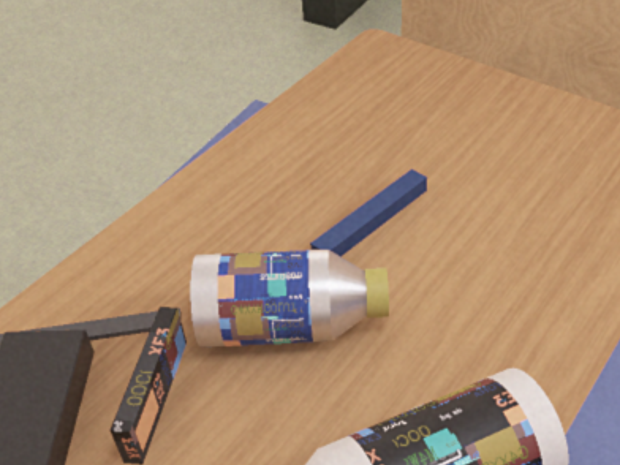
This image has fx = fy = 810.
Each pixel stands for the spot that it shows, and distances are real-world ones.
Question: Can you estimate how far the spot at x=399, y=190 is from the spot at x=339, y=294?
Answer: 14.2cm

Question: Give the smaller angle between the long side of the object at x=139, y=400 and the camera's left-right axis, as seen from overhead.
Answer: 80°

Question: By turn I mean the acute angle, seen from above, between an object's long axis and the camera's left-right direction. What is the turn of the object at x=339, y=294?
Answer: 0°

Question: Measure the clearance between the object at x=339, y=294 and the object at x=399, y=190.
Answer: 2.6cm

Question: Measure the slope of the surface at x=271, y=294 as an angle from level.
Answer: 40°

